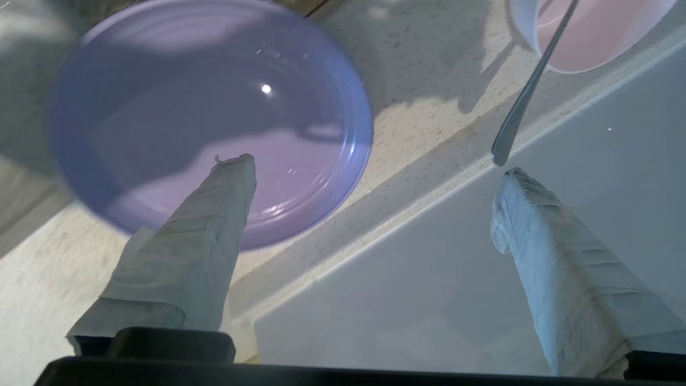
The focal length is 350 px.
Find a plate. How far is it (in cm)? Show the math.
Pixel: (204, 108)
Edge pixels: (47, 125), (372, 125)
Apparent size = 372 - 47 = 325 px
Physical size ~ 20.6 cm
Depth = focal length * physical size / apparent size = 350 * 20.6 / 325 = 22.2 cm
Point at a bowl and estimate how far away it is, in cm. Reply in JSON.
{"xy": [601, 32], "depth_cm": 25.5}
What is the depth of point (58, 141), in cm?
21.6
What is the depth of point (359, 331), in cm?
30.8
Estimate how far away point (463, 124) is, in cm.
32.5
